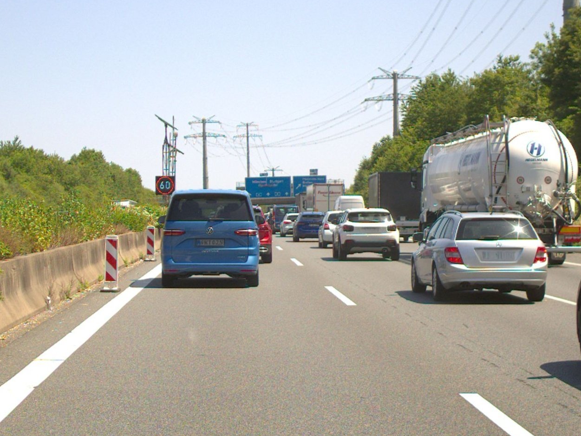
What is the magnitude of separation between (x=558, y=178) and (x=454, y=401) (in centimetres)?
2813

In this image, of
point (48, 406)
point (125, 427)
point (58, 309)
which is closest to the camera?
point (125, 427)

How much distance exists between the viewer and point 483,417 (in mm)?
11665

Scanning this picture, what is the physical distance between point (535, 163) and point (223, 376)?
2686 cm

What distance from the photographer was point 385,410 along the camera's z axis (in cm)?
1204

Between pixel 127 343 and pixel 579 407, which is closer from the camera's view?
pixel 579 407

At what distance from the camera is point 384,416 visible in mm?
11685

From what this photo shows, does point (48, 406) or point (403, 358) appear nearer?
point (48, 406)

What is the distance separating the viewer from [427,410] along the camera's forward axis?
1192 centimetres

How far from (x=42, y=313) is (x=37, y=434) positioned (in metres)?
10.7

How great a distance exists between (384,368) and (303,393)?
2287 mm

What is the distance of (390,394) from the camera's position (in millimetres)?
12998

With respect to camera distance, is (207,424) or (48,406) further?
(48,406)

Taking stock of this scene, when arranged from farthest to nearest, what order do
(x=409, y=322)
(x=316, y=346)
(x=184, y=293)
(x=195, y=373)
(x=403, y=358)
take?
(x=184, y=293) > (x=409, y=322) > (x=316, y=346) > (x=403, y=358) > (x=195, y=373)

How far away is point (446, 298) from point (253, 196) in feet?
16.4

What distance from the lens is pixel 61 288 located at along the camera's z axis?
24438 millimetres

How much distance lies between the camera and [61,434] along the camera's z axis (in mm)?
10680

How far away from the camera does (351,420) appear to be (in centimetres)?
1152

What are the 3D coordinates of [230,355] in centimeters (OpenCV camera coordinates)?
(-61, 139, 1622)

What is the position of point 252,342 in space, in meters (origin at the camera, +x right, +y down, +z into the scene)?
(-0.42, 1.39, 17.88)

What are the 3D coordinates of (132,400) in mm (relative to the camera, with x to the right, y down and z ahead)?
(-1248, 1433, 12548)

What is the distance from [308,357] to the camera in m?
16.1

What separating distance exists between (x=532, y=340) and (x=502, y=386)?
4.79 meters
